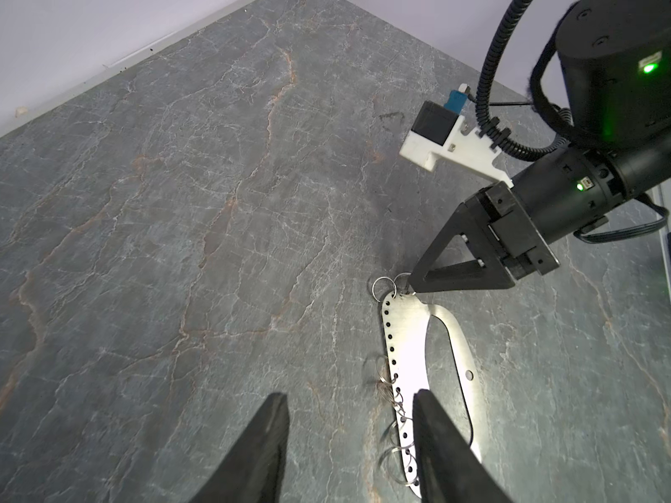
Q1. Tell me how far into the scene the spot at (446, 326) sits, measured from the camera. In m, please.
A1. Roughly 0.267 metres

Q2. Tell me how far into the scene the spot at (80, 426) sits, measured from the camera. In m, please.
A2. Roughly 0.193 metres

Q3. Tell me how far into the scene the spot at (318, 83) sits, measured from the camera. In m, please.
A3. Roughly 0.395 metres

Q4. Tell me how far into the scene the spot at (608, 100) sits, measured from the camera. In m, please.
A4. Roughly 0.140 metres

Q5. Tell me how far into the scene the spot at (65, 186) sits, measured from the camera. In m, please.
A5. Roughly 0.264 metres

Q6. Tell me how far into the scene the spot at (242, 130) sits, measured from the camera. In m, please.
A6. Roughly 0.330 metres

